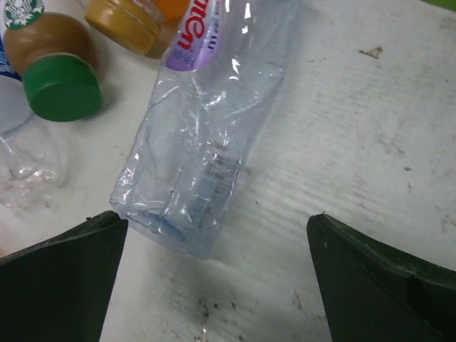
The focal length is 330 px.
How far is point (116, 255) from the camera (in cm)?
14.0
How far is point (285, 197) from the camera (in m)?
0.17
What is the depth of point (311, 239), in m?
0.15
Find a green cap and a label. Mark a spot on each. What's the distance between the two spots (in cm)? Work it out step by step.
Green cap: at (60, 81), depth ≈ 17.7 cm
Label: at (197, 41), depth ≈ 15.9 cm
Offset in the image plane ≈ 7.8 cm
Depth offset = 17.7 − 15.9 = 1.8 cm
Straight-line distance = √(offset in the image plane² + depth offset²) = √(7.8² + 1.8²) = 8.0 cm
